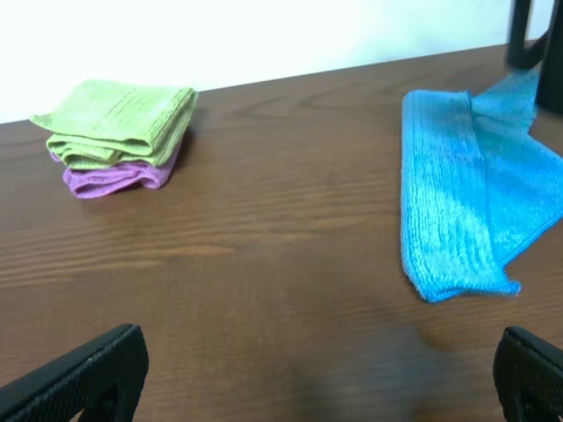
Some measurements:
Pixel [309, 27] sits 57.2cm from the camera.
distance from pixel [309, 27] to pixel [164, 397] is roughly 52.5cm
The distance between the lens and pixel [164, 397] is 24.5cm.
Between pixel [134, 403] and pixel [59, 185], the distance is 43.0cm.
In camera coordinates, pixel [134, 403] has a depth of 9.5cm.
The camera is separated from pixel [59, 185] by 45.8cm.
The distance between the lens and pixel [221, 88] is 60.2cm.
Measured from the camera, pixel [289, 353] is 25.2cm away.
